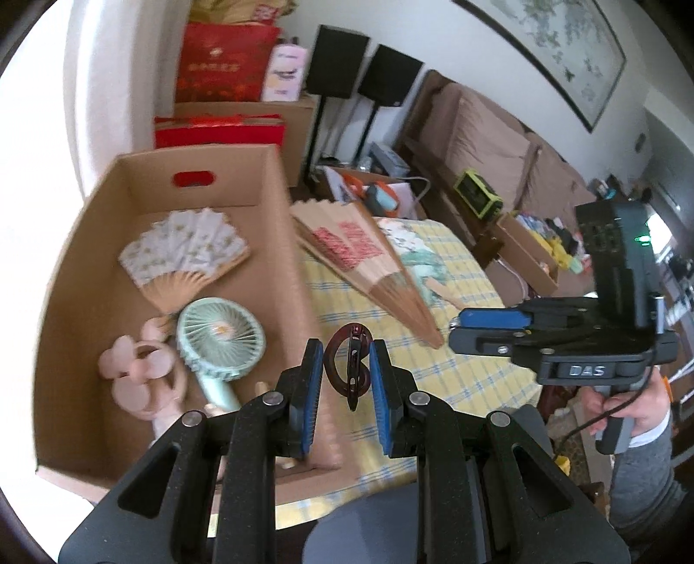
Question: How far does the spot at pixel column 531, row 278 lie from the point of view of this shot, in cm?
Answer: 86.1 centimeters.

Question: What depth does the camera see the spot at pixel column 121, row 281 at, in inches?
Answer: 9.7 inches.

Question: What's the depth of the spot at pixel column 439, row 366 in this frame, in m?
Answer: 0.317 meters.

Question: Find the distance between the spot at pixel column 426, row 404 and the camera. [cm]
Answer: 7.5 centimeters.

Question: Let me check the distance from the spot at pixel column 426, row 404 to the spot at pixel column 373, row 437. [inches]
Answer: 7.9 inches.

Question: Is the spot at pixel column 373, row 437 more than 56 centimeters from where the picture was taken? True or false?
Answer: False.

